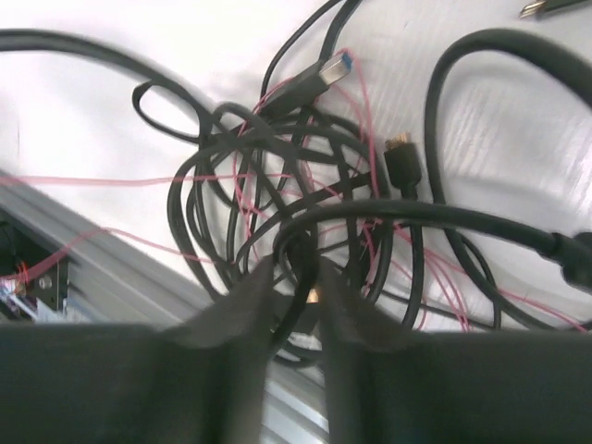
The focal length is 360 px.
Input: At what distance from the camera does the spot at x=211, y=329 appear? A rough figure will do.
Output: Approx. 0.08 m
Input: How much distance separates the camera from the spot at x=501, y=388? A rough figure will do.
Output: Approx. 0.03 m
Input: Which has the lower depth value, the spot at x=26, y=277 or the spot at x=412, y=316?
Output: The spot at x=412, y=316
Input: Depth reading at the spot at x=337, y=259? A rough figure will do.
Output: Approx. 0.21 m
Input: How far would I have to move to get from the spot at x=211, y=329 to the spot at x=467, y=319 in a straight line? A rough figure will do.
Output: Approx. 0.15 m
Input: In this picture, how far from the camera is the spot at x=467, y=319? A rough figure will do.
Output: Approx. 0.18 m
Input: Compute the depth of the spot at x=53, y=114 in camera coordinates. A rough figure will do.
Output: Approx. 0.33 m
